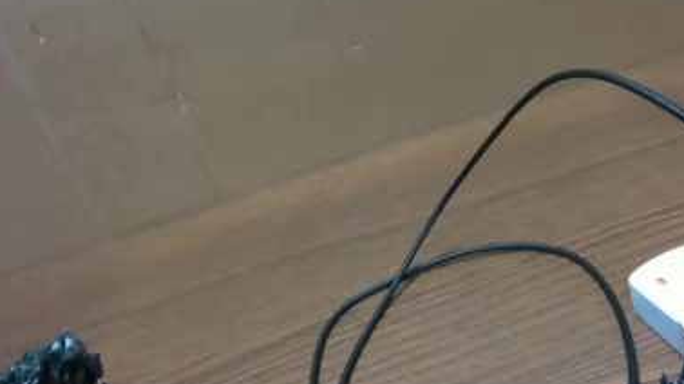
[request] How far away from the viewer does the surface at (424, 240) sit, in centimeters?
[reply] 46.2
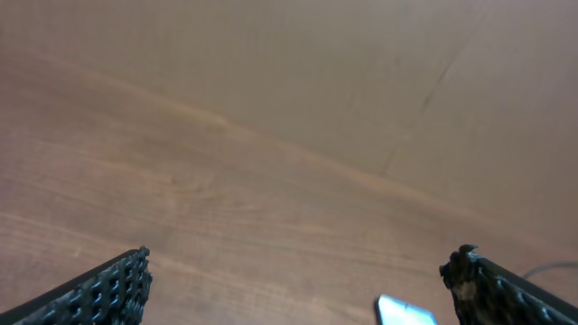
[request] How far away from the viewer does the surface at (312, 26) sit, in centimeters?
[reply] 54.0
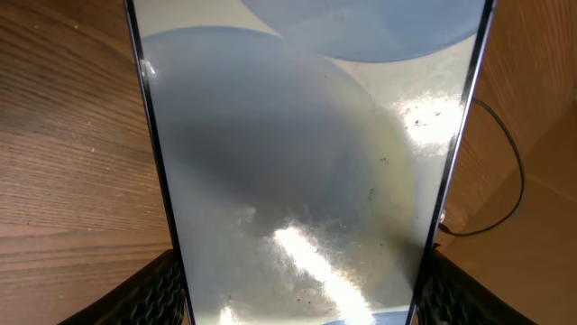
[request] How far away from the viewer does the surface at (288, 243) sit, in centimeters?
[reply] 8.3
